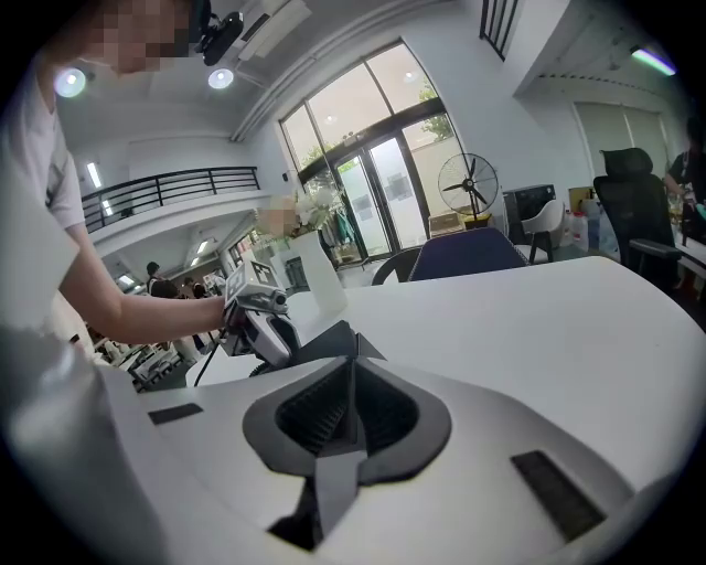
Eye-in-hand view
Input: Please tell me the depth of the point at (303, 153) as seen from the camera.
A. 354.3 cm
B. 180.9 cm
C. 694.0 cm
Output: A
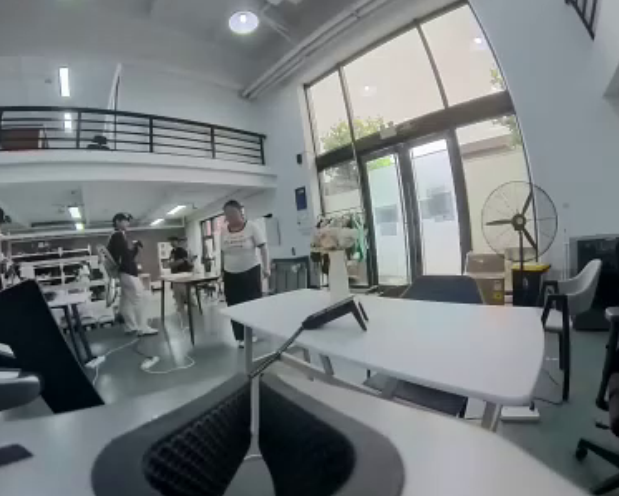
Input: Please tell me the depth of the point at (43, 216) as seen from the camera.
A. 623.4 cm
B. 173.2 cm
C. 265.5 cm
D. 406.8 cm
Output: D
